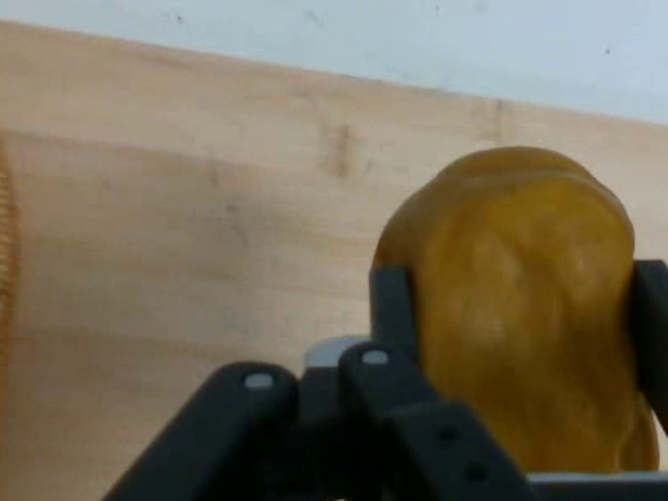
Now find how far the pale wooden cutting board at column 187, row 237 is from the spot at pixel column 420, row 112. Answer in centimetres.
10.8 cm
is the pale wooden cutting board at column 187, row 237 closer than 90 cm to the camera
Yes
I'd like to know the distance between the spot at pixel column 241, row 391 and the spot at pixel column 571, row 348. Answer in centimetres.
6.8 cm
